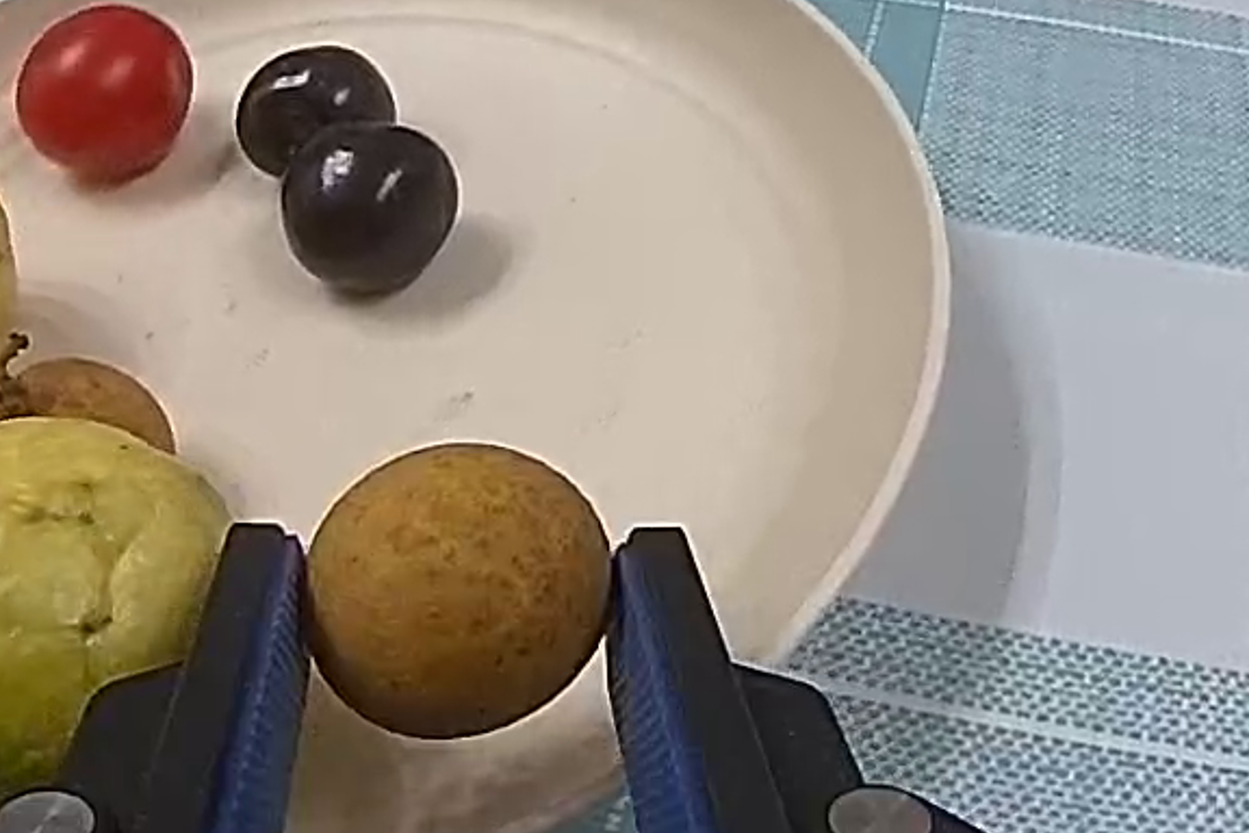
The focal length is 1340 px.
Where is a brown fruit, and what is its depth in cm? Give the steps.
Location: (458, 586)
Endpoints: (311, 592), (606, 592)
Span in pixels = 606 − 311 = 295 px
Real span ≈ 2.6 cm
Depth = focal length × real span / span in pixels = 1340 × 2.6 / 295 = 11.8 cm
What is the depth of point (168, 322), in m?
0.209
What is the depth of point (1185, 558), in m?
0.151
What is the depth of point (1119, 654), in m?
0.144
